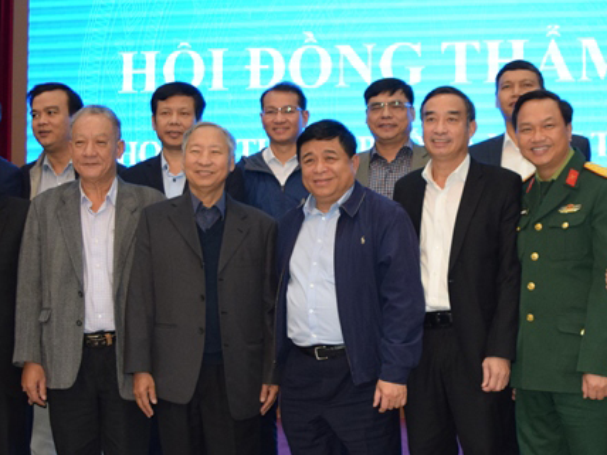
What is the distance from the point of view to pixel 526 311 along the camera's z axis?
298 cm

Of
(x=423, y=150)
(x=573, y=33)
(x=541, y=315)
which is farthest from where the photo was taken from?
(x=573, y=33)

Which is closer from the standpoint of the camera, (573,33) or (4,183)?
(4,183)

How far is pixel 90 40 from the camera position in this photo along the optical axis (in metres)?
6.20

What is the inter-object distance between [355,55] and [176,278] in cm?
292

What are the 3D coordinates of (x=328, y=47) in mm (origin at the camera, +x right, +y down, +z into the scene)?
(147, -1036, 5853)

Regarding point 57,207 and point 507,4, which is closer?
point 57,207

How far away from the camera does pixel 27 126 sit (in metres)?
6.40

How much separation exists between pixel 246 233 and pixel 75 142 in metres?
0.65

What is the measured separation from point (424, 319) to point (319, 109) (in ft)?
9.30

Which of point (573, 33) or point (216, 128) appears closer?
point (216, 128)

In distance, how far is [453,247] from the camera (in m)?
3.11

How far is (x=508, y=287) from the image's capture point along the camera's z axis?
3038 mm

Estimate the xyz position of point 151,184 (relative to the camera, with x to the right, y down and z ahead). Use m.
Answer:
(-0.59, -0.16, 4.00)

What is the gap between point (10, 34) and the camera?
6909mm

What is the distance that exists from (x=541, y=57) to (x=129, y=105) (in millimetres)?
2408

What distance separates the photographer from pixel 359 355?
3058mm

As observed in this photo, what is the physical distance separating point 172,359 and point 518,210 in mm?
1186

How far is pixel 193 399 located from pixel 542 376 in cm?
111

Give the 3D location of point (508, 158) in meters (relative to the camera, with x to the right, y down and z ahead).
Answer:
(0.79, -0.27, 3.83)

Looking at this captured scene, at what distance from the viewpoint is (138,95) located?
239 inches

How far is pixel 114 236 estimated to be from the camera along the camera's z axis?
11.2 ft

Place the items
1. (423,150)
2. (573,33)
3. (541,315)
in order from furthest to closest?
(573,33) > (423,150) > (541,315)
